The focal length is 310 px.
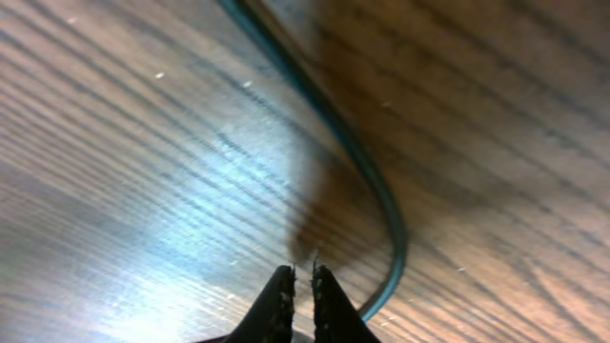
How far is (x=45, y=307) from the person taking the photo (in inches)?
6.04

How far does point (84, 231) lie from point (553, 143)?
0.138 m

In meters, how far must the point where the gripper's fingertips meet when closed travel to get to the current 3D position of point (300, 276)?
0.009

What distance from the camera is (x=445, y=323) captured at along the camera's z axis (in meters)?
0.109

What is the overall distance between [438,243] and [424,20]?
0.058 metres

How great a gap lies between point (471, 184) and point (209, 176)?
0.213 ft

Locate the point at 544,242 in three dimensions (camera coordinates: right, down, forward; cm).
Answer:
(6.1, 1.8, 7.9)

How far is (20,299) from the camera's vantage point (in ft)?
0.500

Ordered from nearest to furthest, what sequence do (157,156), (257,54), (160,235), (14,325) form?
(257,54)
(157,156)
(160,235)
(14,325)

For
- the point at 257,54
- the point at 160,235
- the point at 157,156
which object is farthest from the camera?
the point at 160,235

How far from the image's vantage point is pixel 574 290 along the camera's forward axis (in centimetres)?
8.8

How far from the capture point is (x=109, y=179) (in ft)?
0.292

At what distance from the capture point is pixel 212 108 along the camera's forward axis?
0.070 meters

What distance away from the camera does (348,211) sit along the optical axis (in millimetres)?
82

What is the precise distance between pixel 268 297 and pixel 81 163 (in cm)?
6.5

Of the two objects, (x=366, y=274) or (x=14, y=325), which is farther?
(x=14, y=325)

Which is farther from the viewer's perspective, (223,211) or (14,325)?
(14,325)

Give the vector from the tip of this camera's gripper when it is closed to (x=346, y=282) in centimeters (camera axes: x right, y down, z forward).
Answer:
(1.4, 0.3, 0.7)

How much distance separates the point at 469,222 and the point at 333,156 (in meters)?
0.039

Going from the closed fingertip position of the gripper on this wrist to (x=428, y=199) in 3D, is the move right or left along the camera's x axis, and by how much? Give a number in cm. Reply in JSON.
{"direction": "right", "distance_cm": 3.1}

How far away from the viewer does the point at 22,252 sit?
12.3 cm

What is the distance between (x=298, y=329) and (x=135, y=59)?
112mm

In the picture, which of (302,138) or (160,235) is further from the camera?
(160,235)

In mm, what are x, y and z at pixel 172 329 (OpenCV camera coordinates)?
(-63, 75, 146)

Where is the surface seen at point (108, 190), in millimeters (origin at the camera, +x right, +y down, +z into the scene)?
(-59, 5, 92)

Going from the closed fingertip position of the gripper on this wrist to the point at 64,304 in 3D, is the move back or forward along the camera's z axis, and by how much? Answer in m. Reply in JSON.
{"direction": "forward", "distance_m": 0.053}

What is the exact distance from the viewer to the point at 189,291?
0.121 m
